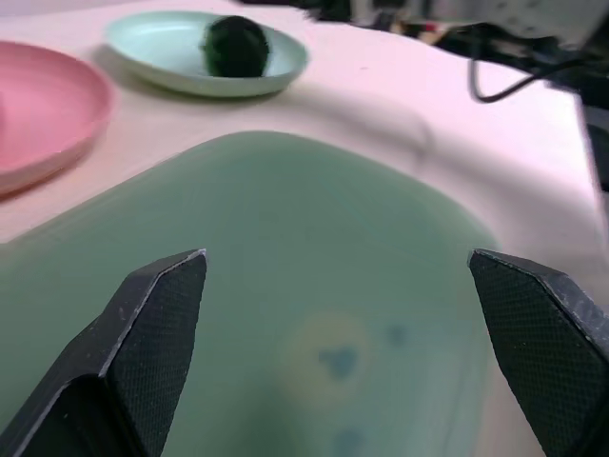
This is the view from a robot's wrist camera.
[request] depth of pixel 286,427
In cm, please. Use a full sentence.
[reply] Pixel 286,427 sits 13.1 centimeters from the camera.
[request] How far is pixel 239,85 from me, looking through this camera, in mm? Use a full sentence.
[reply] Relative to the camera, pixel 239,85 sits at a depth of 319 millimeters.
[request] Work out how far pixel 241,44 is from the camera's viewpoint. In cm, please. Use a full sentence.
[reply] In this image, the depth of pixel 241,44 is roughly 32.4 centimeters.
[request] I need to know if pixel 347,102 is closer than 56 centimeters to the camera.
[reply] yes
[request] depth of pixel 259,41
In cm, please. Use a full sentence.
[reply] The distance from the camera to pixel 259,41 is 33.2 centimeters.
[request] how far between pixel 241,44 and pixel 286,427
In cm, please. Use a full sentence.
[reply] Pixel 241,44 and pixel 286,427 are 30.5 centimeters apart.
